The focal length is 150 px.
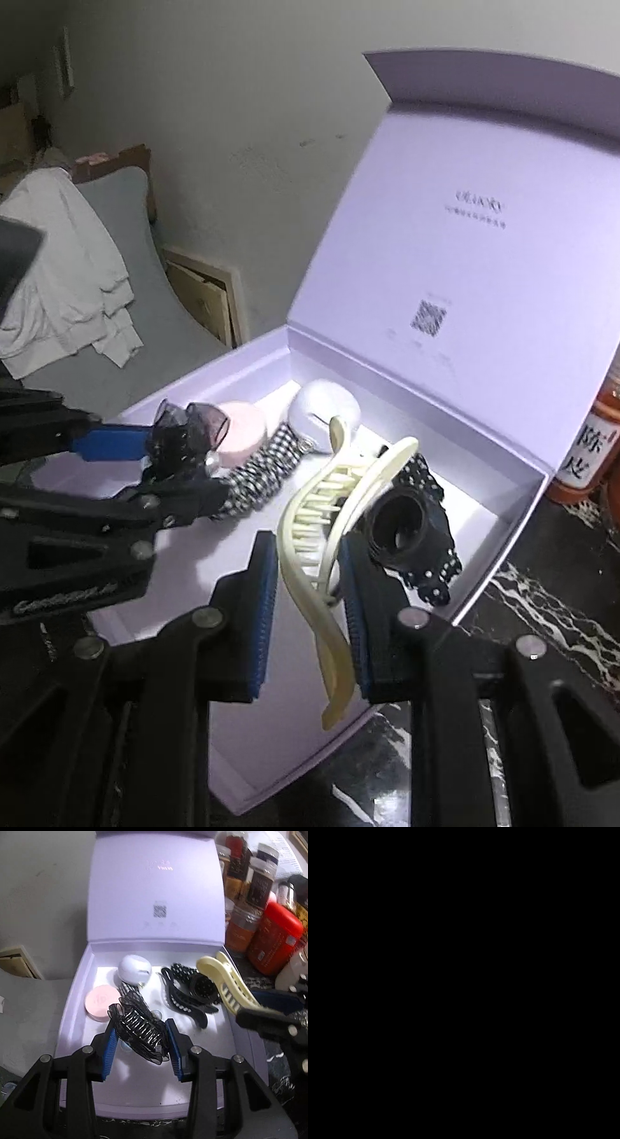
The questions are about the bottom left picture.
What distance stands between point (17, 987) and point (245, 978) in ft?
2.85

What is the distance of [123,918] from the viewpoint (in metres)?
0.20

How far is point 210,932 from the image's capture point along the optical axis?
21.1 cm

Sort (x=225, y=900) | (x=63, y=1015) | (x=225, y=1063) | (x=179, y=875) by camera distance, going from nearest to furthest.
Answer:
(x=225, y=1063) < (x=63, y=1015) < (x=179, y=875) < (x=225, y=900)

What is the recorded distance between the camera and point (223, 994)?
0.366ft

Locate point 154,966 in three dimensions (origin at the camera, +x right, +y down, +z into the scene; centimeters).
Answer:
(0.2, -3.2, 25.0)

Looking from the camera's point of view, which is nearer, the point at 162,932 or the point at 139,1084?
the point at 139,1084

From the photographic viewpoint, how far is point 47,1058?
5.7cm

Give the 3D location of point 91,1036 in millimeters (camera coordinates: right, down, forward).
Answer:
(-83, 69, 173)

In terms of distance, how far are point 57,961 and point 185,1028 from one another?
0.61 meters

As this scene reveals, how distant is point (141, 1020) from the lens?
103 millimetres

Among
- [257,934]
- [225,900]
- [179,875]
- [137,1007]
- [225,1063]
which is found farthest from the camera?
[257,934]

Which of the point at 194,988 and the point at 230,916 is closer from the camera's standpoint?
the point at 194,988

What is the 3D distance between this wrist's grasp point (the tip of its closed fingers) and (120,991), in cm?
8.5

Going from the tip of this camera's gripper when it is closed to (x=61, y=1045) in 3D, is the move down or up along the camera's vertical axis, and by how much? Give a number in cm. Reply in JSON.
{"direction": "down", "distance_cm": 3.0}

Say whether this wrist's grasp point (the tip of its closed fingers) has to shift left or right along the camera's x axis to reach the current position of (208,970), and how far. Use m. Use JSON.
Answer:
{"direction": "right", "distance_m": 0.059}

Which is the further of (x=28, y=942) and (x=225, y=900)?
(x=28, y=942)

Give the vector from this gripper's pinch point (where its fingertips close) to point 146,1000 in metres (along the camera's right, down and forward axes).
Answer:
(0.000, -0.010, 0.082)

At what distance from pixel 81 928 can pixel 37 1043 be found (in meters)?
0.46

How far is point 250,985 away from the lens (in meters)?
0.25

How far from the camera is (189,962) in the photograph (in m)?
0.25

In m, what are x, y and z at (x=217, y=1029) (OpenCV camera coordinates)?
(0.092, 0.065, 0.190)

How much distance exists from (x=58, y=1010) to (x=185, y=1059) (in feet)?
1.88

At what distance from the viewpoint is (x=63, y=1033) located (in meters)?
0.12

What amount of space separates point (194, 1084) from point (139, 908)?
21.4 cm

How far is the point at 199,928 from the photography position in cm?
20.8

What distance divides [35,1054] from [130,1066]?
1.565 feet
